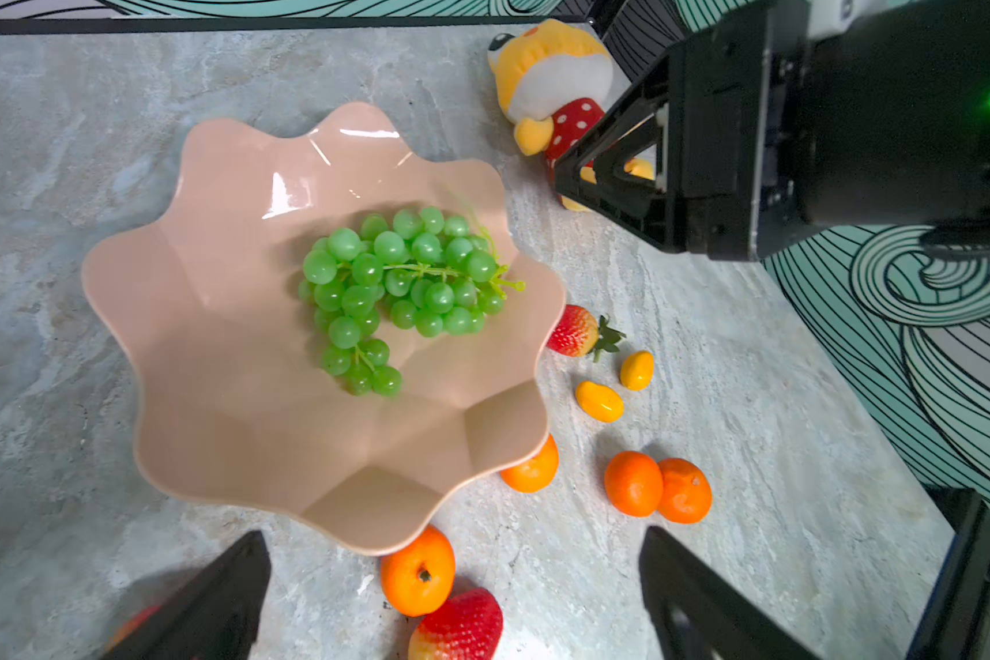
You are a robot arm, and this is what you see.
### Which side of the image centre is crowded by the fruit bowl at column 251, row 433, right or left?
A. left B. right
A.

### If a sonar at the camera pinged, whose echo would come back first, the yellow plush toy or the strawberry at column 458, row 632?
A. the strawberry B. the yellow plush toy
A.

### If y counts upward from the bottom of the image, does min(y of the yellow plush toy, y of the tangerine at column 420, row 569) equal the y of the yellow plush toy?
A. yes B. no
B.

